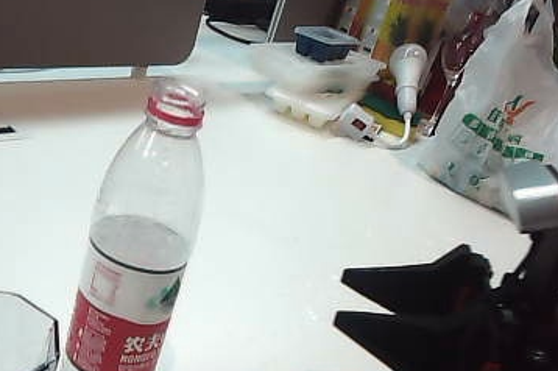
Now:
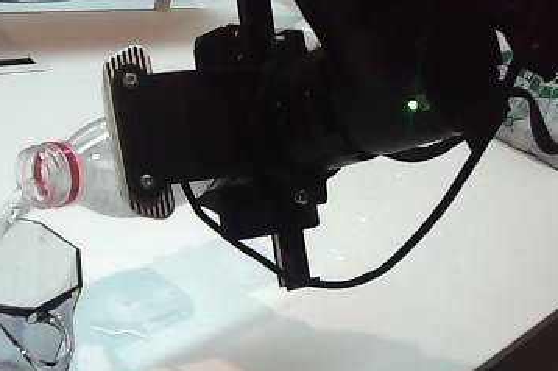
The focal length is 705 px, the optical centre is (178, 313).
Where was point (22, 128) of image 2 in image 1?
[2, 195]
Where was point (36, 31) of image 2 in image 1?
[16, 100]
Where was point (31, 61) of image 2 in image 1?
[12, 130]
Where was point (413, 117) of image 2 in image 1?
moved
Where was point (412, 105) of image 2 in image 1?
moved
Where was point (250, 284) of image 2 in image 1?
[225, 345]
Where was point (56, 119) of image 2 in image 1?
[35, 185]
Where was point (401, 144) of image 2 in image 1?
moved
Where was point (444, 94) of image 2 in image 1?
moved
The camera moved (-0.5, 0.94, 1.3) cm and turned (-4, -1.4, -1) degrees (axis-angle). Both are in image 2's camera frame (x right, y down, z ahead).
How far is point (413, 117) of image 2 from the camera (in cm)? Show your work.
Match in image 1: it moved, so can't triangulate
Depth by eye ~ 28.5 cm
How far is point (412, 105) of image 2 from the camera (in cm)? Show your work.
Match in image 1: it moved, so can't triangulate
Depth by eye ~ 28.1 cm
